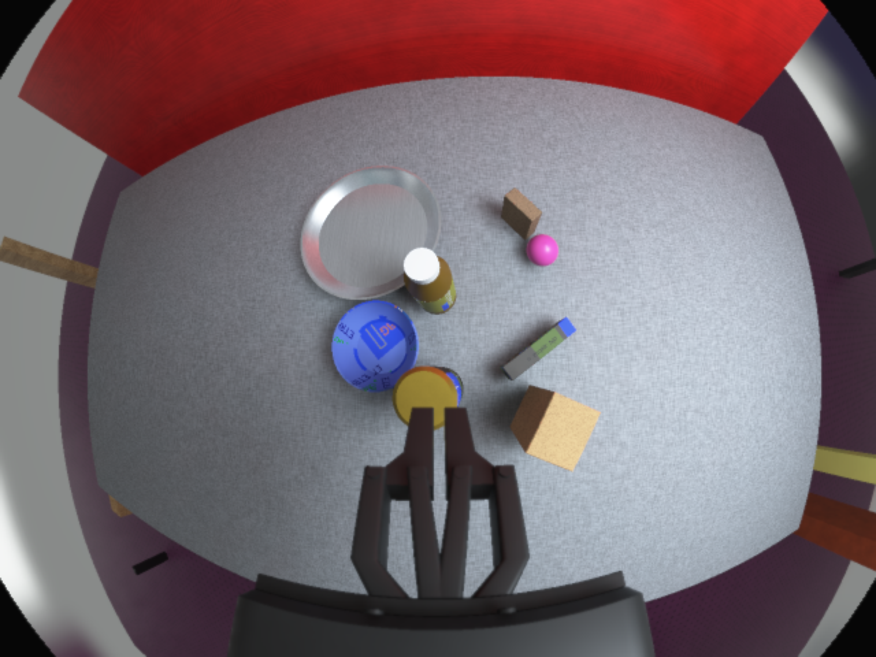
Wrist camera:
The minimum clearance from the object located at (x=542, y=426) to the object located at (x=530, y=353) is 2.0 centimeters.
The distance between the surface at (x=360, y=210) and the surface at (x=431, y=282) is 20.7 centimeters.
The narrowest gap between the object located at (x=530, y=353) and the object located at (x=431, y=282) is 9.2 centimeters.
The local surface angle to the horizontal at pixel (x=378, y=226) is 0 deg.
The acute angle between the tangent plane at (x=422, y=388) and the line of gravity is 90 deg.
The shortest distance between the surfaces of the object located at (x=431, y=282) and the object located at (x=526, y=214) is 10.9 centimeters.
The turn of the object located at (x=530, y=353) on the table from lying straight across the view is 36 deg.
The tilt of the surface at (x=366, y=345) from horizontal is 0 deg.
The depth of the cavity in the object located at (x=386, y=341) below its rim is 3.0 centimeters.
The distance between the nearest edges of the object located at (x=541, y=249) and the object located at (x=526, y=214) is 0.7 centimeters.
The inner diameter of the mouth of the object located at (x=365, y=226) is 19.2 centimeters.
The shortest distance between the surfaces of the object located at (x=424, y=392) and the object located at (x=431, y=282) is 6.4 centimeters.
